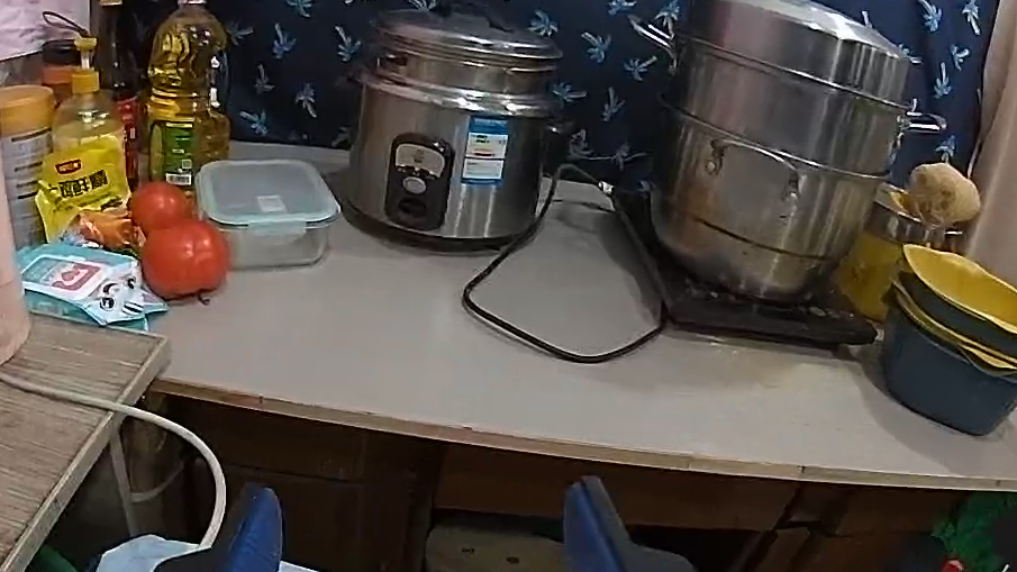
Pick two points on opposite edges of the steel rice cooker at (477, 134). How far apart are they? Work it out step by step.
Actual size ~ 22.1 cm
Endpoints: (358, 118), (547, 144)
Size in the image = sqrt((547 - 358)**2 + (144 - 118)**2) = 191 px
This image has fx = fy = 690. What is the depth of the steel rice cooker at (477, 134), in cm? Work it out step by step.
Depth = focal length * actual size / size in the image = 690 * 22.1 / 191 = 79.8 cm
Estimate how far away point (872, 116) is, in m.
0.589
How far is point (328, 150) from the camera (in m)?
1.096
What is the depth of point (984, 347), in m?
0.540
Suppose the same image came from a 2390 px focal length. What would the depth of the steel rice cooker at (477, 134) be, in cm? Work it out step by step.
Depth = focal length * actual size / size in the image = 2390 * 22.1 / 191 = 276.5 cm
